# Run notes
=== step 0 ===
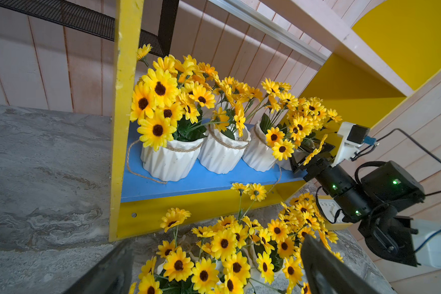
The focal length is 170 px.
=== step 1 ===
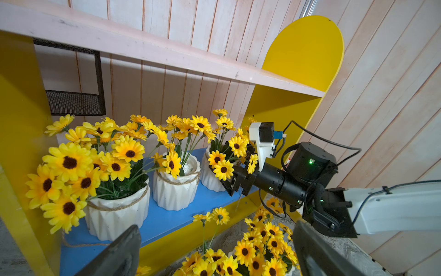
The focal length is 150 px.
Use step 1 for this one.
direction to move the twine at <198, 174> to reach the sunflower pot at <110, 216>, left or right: left
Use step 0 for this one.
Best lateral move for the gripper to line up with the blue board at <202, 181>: left.
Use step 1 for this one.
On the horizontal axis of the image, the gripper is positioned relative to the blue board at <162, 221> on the right.
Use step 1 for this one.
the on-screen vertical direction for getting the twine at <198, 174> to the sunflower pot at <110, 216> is down
